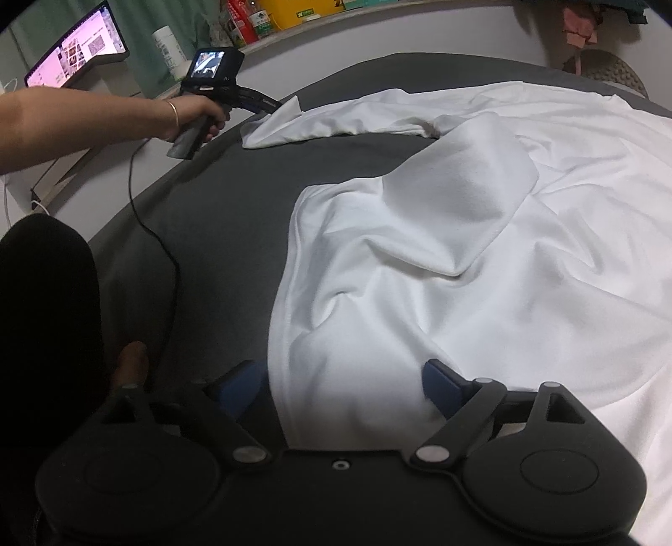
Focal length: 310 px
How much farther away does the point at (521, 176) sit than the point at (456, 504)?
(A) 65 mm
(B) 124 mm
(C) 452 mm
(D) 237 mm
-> (B)
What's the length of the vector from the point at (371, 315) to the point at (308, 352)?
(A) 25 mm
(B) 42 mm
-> (B)
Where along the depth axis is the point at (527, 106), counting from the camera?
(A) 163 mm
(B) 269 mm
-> (B)
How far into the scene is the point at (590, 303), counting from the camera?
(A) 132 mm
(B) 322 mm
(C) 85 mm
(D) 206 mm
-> (A)
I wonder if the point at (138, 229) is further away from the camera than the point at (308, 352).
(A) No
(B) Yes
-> (B)
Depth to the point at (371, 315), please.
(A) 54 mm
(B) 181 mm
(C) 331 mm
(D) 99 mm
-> (B)
